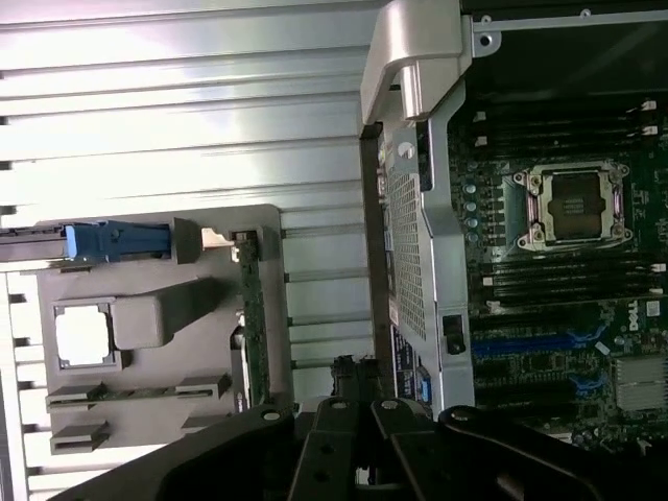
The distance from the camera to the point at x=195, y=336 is 14.4 in.
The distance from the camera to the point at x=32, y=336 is 14.6 in.
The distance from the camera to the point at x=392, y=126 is 12.0 in.
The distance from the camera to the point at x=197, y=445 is 3.5 in.
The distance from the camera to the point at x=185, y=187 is 14.4 in.
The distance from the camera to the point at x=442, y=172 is 8.5 in.
